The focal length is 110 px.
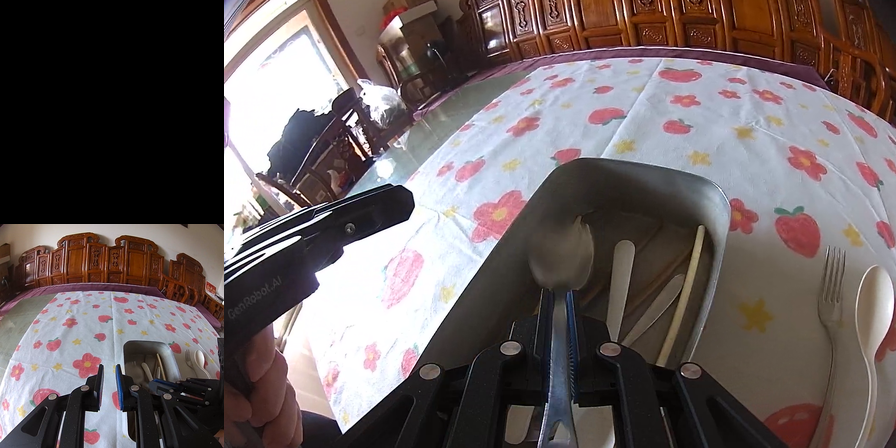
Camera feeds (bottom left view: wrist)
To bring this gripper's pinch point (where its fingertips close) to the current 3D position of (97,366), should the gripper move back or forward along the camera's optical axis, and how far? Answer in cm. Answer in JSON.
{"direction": "forward", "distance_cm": 11.6}

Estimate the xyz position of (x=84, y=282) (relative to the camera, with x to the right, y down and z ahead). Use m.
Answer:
(-0.323, -0.635, 1.114)

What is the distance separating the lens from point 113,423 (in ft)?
0.50

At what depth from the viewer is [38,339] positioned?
0.955 ft

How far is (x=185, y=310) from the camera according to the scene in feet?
1.78

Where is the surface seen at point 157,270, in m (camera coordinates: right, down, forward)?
(0.563, -0.808, 1.032)

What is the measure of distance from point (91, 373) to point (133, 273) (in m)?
1.21

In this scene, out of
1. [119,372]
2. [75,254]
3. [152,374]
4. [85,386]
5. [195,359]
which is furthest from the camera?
[75,254]

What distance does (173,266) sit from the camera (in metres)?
0.98

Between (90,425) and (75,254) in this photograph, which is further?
(75,254)

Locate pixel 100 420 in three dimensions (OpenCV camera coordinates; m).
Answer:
(-0.022, 0.160, 0.155)

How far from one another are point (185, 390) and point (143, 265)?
1302mm

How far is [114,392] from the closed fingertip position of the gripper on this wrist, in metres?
0.11

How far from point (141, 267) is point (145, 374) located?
1.23 metres

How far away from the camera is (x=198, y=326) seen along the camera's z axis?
1.415 feet

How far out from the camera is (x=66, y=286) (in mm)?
995

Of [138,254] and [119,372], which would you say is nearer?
[119,372]

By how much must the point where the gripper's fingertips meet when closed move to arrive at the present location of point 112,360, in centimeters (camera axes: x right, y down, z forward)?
(0.4, 2.0, 13.2)

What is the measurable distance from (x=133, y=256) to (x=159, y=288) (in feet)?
1.62

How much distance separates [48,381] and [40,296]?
59.8 cm

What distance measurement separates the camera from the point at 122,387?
0.261ft

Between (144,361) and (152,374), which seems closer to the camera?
(152,374)

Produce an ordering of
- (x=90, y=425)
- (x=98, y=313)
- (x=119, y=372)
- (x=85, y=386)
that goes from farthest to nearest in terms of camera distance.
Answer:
1. (x=98, y=313)
2. (x=90, y=425)
3. (x=119, y=372)
4. (x=85, y=386)

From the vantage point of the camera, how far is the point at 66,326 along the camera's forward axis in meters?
0.34

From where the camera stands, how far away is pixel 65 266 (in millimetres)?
991

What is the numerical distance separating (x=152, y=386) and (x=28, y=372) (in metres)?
0.30

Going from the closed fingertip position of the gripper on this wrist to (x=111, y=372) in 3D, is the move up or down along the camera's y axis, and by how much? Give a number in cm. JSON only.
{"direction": "down", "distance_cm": 4.3}
